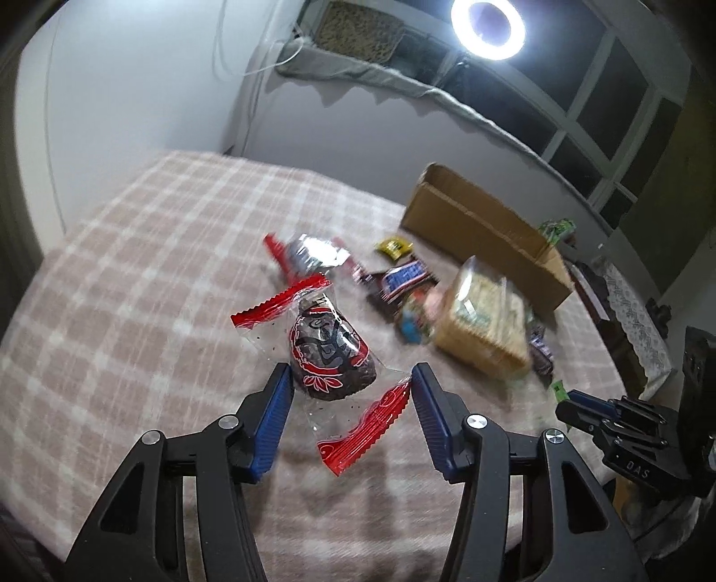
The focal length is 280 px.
Q: Estimate the depth separation of the spot at (582, 340) relative to the red-ended cake packet @ (329, 353). (in mm)
A: 236 mm.
Q: distance camera the spot at (482, 151)
(in mm)
A: 684 mm.
Q: The spot at (361, 187): how much farther than the spot at (304, 192) (mm)?
A: 467 mm.
Q: Next: the spot at (340, 253) or the spot at (277, 197), which is closer to the camera?
A: The spot at (340, 253).
Q: So how far away from us is the spot at (455, 247) in this picture (mm)?
A: 320 mm.
Q: Q: distance between the red-ended cake packet @ (329, 353) and the spot at (340, 253) (mm)?
A: 119 mm.
